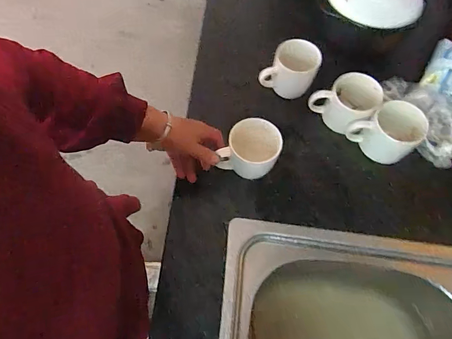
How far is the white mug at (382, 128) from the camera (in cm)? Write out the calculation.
Edge pixels: (362, 152), (420, 109)
Real span ~ 11.8 cm
Span in the image = sqrt((420 - 362)**2 + (152 - 109)**2) = 72 px
Focal length ~ 350 px
Depth = focal length * real span / span in the image = 350 * 11.8 / 72 = 57.4 cm
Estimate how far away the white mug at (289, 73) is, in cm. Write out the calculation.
Edge pixels: (310, 41), (275, 94)
Real span ~ 11.3 cm
Span in the image = sqrt((310 - 275)**2 + (94 - 41)**2) = 64 px
Depth = focal length * real span / span in the image = 350 * 11.3 / 64 = 61.8 cm
